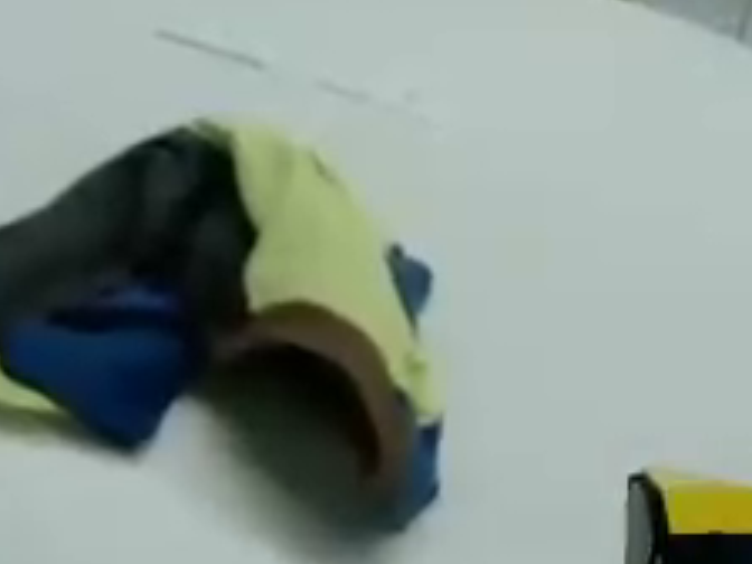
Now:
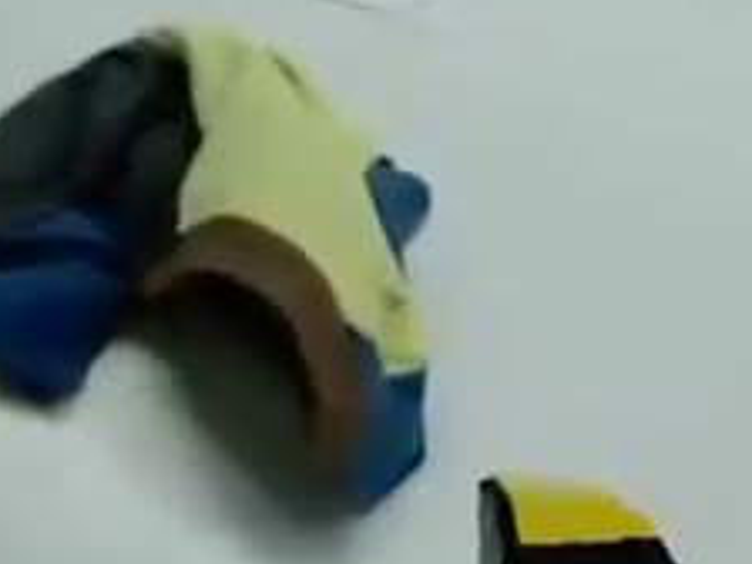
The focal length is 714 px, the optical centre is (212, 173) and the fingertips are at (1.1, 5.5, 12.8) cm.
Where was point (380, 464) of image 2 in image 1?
[412, 497]
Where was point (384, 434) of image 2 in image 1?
[415, 474]
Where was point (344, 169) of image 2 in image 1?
[382, 262]
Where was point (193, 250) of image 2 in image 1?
[266, 326]
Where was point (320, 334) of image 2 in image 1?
[378, 395]
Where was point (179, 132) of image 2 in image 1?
[232, 221]
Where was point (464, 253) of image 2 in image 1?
[468, 325]
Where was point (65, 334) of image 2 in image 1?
[145, 391]
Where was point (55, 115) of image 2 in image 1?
[116, 198]
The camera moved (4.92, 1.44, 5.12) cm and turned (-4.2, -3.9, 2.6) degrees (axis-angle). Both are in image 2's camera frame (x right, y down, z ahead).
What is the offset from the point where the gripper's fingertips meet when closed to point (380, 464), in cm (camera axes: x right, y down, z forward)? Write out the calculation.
Match in image 1: (412, 497)
Lens distortion: too large to triangulate
Depth ≈ 20.1 cm
Right of the camera ≈ 5.2 cm
Down from the camera ≈ 8.9 cm
From the fingertips = (right, down, depth) − fingertips = (5.2, 8.9, 20.1) − (1.1, 5.5, 12.8) = (4.1, 3.4, 7.3) cm
Between the fingers? no
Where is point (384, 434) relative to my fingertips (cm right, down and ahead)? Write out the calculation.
Match in image 1: (415, 474)
Lens distortion: too large to triangulate
Depth ≈ 19.9 cm
Right of the camera ≈ 5.2 cm
Down from the camera ≈ 7.8 cm
From the fingertips = (right, down, depth) − fingertips = (5.2, 7.8, 19.9) − (1.1, 5.5, 12.8) = (4.1, 2.3, 7.1) cm
Between the fingers? no
